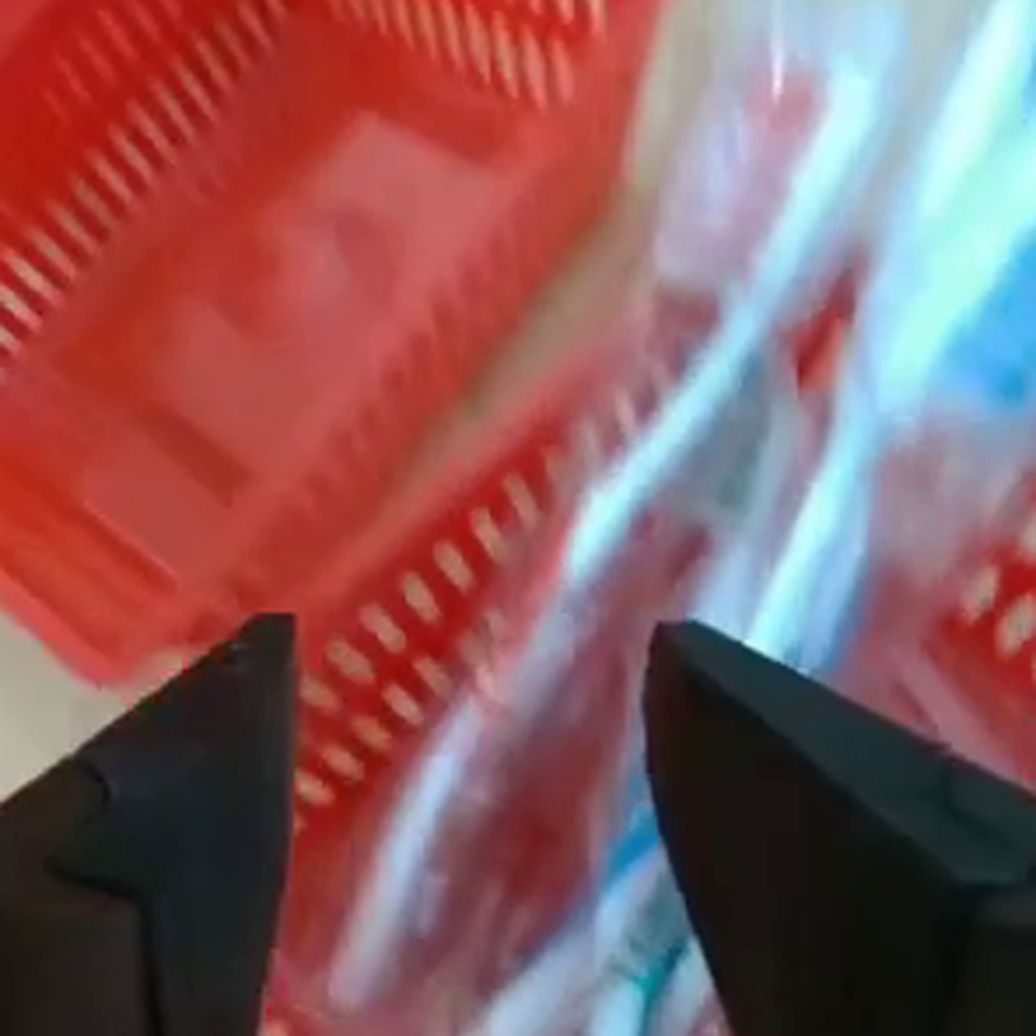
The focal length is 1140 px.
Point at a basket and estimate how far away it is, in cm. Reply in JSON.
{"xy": [145, 306], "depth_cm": 25.3}
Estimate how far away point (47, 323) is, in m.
0.258
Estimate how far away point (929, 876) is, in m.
0.061
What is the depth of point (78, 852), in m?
0.062
